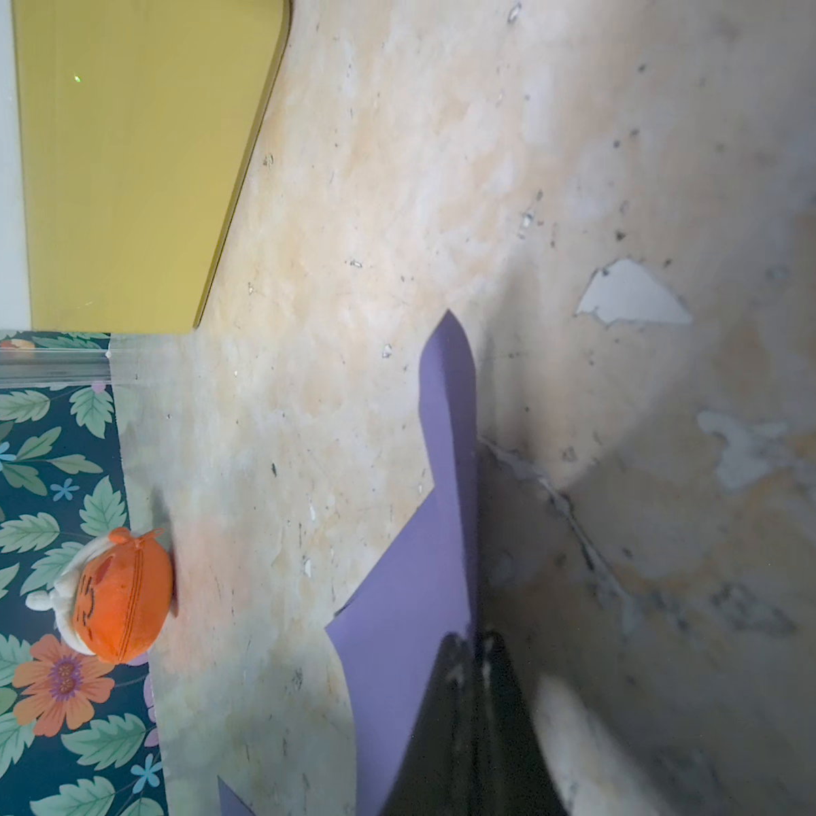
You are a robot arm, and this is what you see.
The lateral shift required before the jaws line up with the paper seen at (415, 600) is 0.5in left.
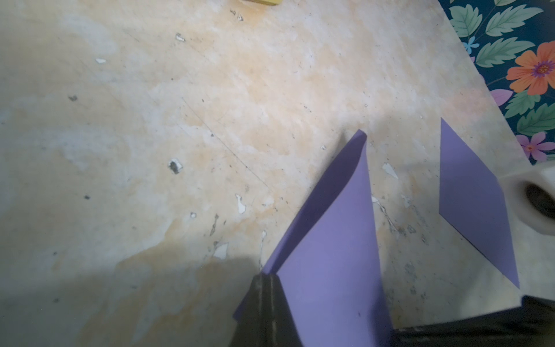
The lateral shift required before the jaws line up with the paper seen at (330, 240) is 1.4in right.
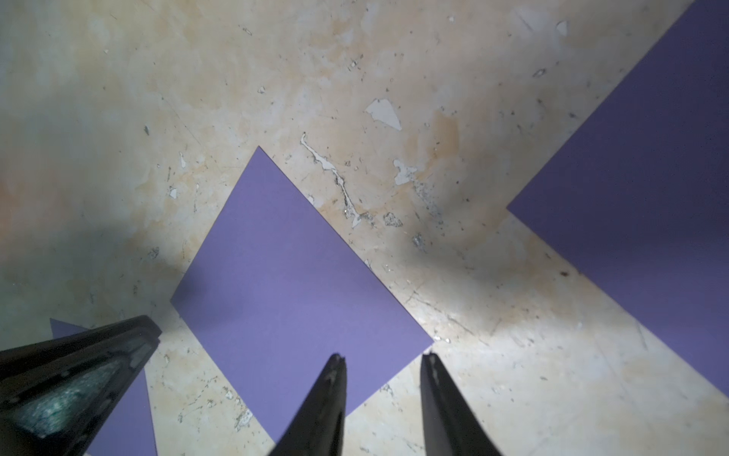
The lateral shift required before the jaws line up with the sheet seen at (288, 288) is 2.2in left.
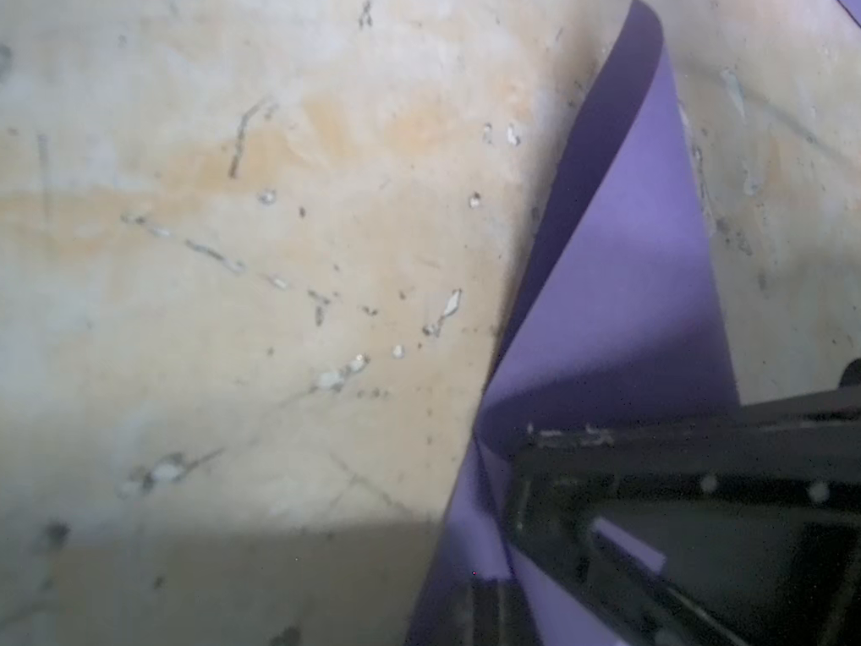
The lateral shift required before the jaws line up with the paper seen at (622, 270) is 1.0in right.
